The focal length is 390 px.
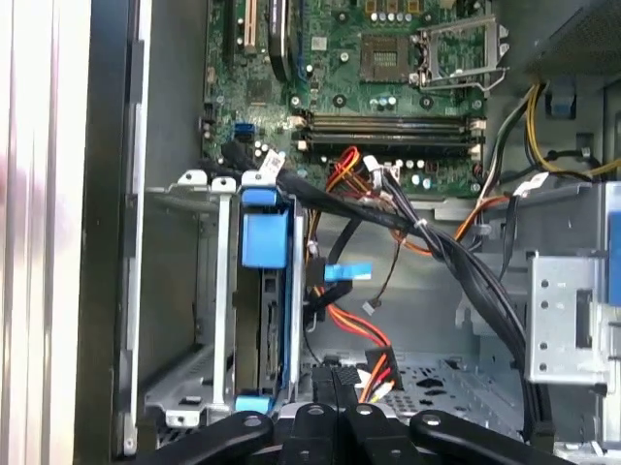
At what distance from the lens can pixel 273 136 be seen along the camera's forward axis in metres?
0.34

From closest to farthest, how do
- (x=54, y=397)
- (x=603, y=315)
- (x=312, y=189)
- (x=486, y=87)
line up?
(x=603, y=315) < (x=312, y=189) < (x=486, y=87) < (x=54, y=397)

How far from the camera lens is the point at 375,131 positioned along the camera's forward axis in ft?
1.06

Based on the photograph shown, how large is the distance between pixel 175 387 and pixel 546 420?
200 mm

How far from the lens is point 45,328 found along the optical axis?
1.194 feet

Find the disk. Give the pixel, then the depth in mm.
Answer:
(269,321), 198 mm

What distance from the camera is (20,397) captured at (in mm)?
362

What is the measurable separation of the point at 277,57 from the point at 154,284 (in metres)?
0.18

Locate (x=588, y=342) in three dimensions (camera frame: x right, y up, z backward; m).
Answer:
(0.134, -0.051, -0.182)

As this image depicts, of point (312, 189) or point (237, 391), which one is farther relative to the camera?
point (312, 189)

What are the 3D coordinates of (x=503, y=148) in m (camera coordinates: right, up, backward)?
(0.166, 0.075, -0.325)

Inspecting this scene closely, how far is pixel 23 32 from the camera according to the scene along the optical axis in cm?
36.9

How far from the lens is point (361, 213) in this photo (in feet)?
0.90

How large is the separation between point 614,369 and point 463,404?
0.10m

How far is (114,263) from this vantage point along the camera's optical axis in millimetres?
181

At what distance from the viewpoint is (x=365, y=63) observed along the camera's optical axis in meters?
0.33

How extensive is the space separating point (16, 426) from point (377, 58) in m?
0.48

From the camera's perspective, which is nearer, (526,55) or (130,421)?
(130,421)
